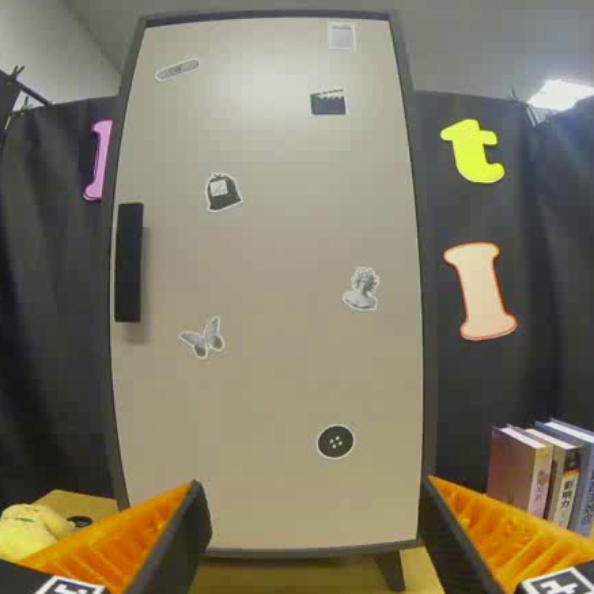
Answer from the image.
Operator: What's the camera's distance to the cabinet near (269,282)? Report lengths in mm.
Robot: 473 millimetres.
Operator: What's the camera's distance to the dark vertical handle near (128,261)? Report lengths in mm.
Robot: 448 millimetres.
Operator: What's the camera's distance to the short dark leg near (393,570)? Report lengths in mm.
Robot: 546 millimetres.
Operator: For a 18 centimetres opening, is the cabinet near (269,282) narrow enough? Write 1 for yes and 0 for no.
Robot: 0
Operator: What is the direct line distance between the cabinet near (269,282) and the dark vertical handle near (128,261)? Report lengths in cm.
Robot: 15.6 centimetres.
